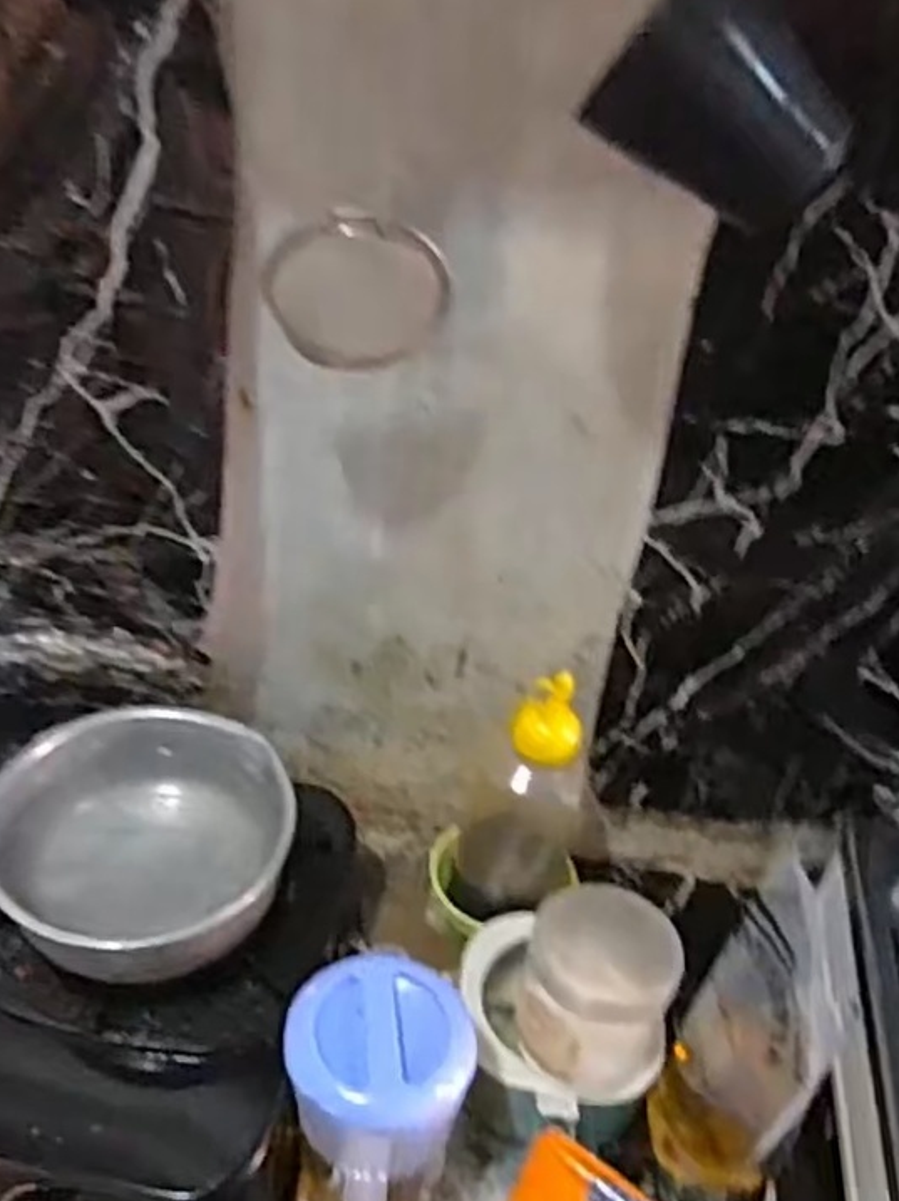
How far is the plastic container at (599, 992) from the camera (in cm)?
64.6
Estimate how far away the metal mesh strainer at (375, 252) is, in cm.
54.2
